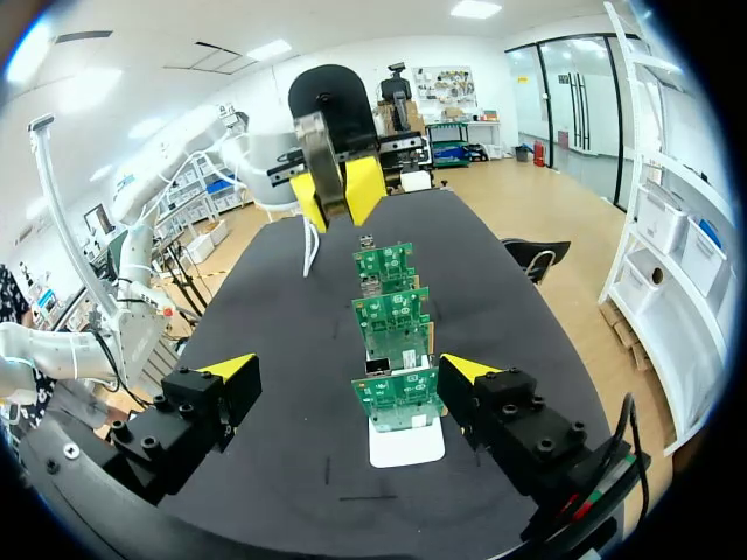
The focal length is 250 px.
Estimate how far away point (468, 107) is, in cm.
301.9
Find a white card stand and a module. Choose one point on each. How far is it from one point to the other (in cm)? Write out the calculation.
White card stand: pixel (413, 446), depth ~ 21.0 cm
Module: pixel (395, 331), depth ~ 22.9 cm
Offset across the image ~ 13.1 cm
Depth offset = 22.9 - 21.0 = 1.9 cm
Total distance = sqrt(offset across the image**2 + depth offset**2) = sqrt(13.1**2 + 1.9**2) = 13.2 cm
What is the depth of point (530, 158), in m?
3.149
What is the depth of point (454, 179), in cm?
289.2
